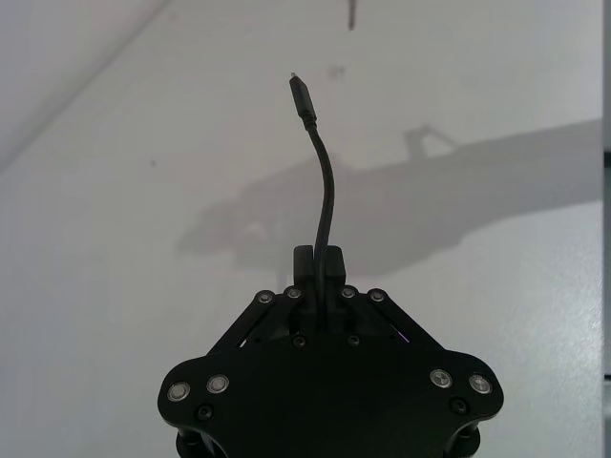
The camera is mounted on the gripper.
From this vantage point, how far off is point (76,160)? Estimated at 13.4 inches.
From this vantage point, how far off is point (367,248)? Estimated at 9.6 inches.
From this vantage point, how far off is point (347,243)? Estimated at 9.8 inches.
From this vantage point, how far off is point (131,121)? Estimated at 14.0 inches.
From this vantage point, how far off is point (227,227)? Estimated at 10.7 inches.
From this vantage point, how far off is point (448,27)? Estimated at 13.2 inches.
